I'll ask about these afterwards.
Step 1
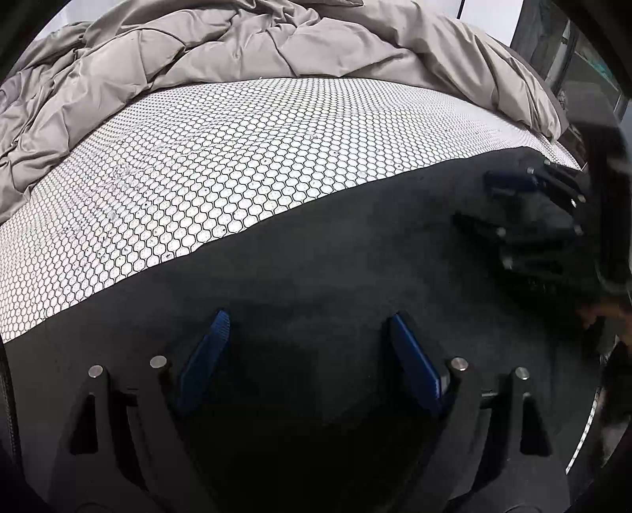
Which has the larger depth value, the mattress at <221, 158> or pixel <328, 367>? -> mattress at <221, 158>
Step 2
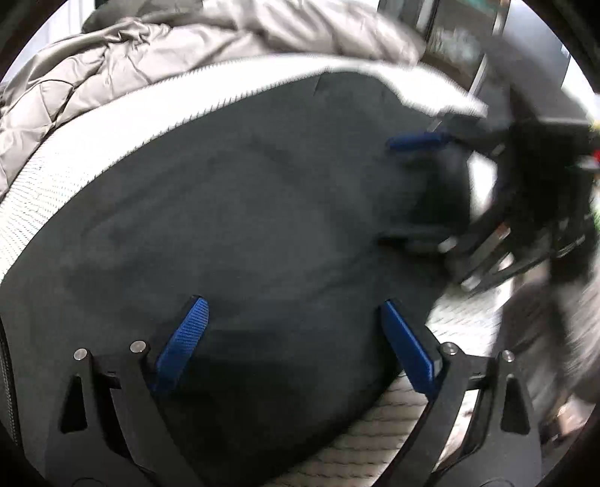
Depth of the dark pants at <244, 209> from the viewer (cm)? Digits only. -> 13.3
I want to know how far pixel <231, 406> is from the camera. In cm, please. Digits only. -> 8.1
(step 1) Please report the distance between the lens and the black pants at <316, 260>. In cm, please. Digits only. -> 12.5
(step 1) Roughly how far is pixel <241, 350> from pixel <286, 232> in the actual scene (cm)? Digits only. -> 6.6
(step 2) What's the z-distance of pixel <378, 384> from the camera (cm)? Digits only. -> 9.4
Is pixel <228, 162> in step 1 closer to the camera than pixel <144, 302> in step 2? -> no
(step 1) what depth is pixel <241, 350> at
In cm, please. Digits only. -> 10.3
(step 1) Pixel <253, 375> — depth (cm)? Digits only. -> 9.9
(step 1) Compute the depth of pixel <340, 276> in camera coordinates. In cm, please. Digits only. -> 12.2
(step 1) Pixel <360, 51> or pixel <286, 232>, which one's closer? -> pixel <286, 232>
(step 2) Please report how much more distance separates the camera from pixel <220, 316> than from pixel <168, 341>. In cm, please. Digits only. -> 3.2
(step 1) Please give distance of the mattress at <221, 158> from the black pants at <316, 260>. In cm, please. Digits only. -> 10.9
